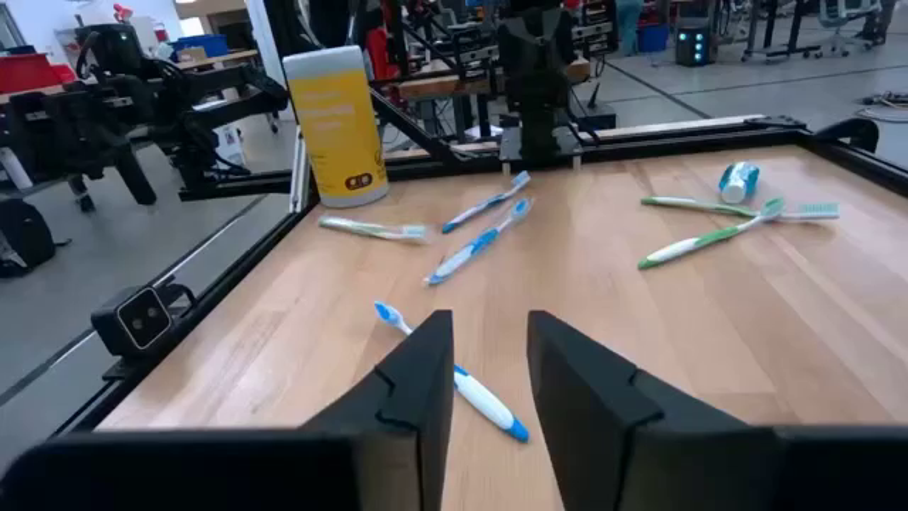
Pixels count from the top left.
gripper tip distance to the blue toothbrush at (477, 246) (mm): 387
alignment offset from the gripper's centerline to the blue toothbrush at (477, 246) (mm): right by 16; down by 113
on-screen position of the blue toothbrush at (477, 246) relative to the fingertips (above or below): above
